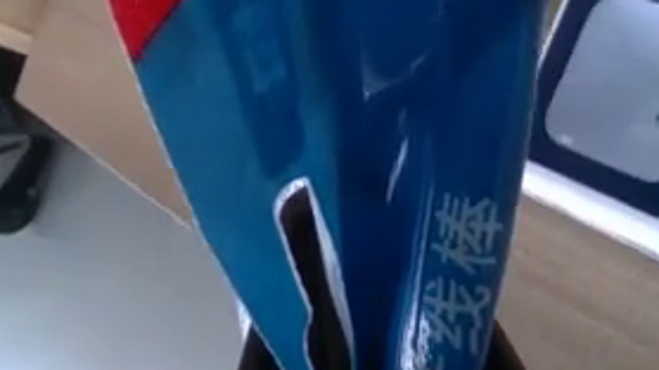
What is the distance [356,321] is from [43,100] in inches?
27.46

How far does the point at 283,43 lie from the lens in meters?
0.068

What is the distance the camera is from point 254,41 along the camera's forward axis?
68 millimetres

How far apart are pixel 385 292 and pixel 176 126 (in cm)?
2.5

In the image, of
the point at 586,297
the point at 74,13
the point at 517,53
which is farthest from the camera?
the point at 74,13

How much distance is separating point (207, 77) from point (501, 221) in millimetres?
30

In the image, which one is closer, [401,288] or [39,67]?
[401,288]

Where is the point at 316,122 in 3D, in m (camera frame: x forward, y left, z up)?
(0.070, 0.001, 0.006)

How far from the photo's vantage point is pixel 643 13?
1.040 feet

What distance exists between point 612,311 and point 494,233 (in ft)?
1.013

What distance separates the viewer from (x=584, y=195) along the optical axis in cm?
31.8

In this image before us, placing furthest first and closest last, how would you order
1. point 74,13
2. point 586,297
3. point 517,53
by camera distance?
1. point 74,13
2. point 586,297
3. point 517,53

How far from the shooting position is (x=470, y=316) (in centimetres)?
7.4

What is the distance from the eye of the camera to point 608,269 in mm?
361

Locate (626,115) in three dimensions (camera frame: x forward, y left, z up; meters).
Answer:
(0.313, -0.116, 0.027)

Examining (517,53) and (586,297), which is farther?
(586,297)

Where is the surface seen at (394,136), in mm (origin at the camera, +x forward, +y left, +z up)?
(72, -6, 4)

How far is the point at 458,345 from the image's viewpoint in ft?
0.243

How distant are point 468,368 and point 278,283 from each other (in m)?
0.020

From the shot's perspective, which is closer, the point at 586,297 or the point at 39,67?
the point at 586,297

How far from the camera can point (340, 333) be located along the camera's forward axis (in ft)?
0.243

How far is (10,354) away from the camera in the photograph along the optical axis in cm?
197.8
